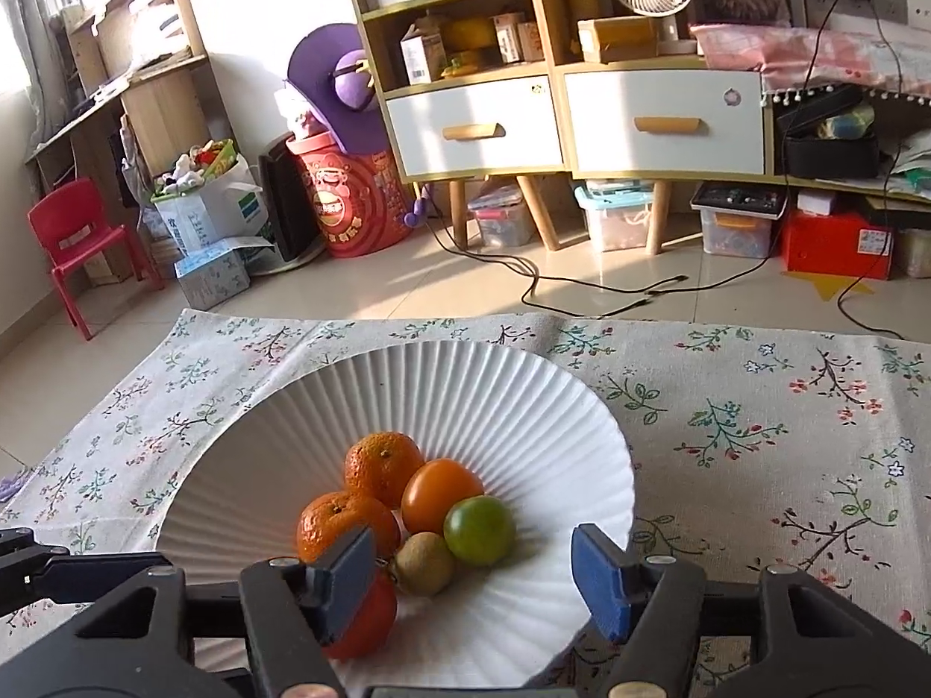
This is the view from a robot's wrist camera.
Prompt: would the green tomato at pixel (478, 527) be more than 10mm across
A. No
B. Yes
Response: B.

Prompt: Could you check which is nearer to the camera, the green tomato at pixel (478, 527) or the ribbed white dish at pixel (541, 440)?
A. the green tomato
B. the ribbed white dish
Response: A.

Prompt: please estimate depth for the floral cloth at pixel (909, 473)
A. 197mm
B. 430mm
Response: A.

